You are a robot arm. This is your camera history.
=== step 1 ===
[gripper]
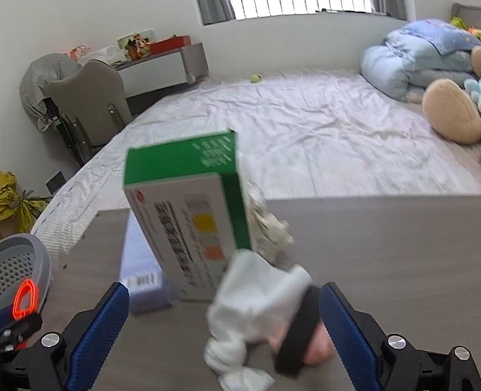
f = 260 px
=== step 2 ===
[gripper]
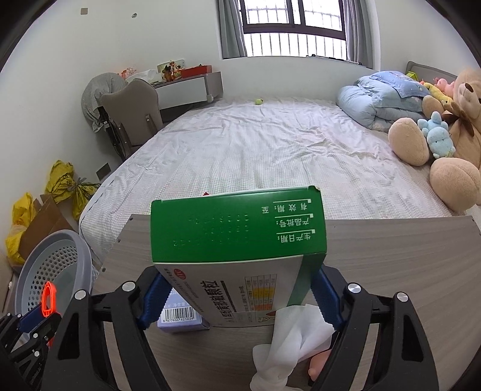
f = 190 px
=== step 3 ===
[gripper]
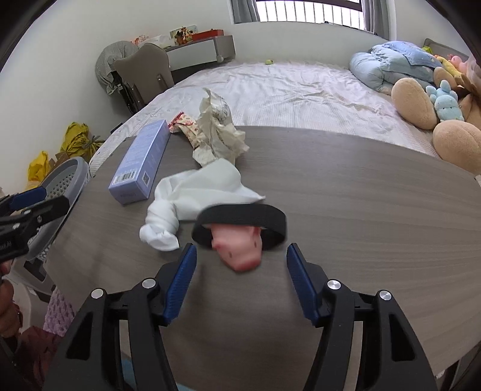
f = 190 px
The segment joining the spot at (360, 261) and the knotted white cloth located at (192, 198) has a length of fifteen centimetres.
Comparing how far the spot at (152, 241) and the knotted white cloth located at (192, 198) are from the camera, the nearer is the spot at (152, 241).
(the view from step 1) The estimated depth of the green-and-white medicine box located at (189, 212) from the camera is sixteen centimetres.
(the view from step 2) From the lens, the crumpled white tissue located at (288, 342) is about nine centimetres away.
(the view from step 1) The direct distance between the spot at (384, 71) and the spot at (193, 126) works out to eighty-seven centimetres.
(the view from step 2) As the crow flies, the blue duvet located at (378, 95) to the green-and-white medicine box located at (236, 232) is one hundred nineteen centimetres.
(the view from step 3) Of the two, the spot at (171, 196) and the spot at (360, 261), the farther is the spot at (171, 196).
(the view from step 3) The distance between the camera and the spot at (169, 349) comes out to ten centimetres.
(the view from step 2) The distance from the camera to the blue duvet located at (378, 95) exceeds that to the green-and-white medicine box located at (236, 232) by sixty-three centimetres.
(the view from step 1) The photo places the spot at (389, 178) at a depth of forty-eight centimetres.
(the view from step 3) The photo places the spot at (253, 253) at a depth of twelve centimetres.
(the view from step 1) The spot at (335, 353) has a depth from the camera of sixteen centimetres.
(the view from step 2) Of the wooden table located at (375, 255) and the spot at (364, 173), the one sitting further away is the spot at (364, 173).
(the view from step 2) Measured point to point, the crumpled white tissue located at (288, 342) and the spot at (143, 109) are one hundred twenty-seven centimetres apart.
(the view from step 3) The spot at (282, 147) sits twenty-two centimetres from the camera.
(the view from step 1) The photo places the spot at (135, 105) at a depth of one hundred forty-three centimetres.
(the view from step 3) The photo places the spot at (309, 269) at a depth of nine centimetres.
